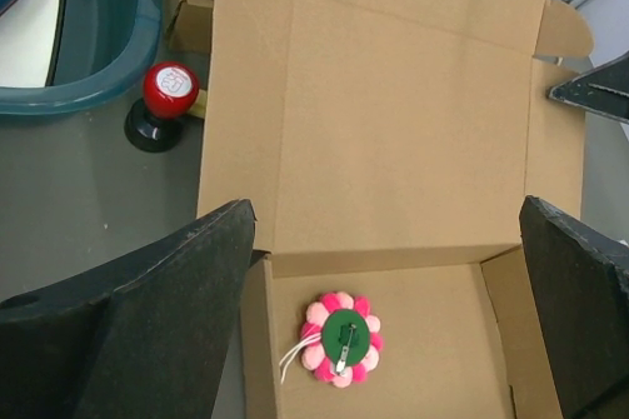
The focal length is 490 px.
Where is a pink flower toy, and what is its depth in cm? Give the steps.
Position in the image: (340, 343)
Edge pixels: (329, 382), (335, 292)
Size in pixels = sqrt((335 - 329)^2 + (382 - 292)^2) = 90 px
Physical size ≈ 6.6 cm
Depth = focal length * physical size / size in pixels = 490 * 6.6 / 90 = 35.9 cm
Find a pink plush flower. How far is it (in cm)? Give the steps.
Position in the image: (315, 359)
Edge pixels: (330, 382), (352, 296)
Size in pixels = sqrt((352 - 330)^2 + (382 - 296)^2) = 89 px
Physical size ≈ 6.6 cm
Depth = focal length * physical size / size in pixels = 490 * 6.6 / 89 = 36.3 cm
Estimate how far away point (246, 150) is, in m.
0.310
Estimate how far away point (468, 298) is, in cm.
48.1
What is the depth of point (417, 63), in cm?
39.3
